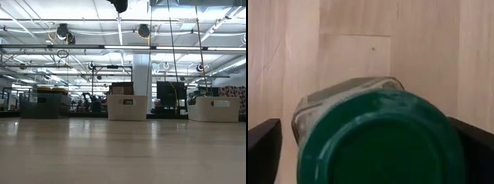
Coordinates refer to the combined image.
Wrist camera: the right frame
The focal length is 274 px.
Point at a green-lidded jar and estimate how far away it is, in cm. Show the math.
Pixel: (378, 157)
Edge pixels: (298, 154), (463, 154)
Span in the image = 463 - 298 = 165 px
Actual span ≈ 4.5 cm
Depth = focal length * actual span / span in the image = 274 * 4.5 / 165 = 7.5 cm
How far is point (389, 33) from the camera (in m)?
0.18
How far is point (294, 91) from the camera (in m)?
0.17
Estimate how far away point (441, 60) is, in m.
0.18
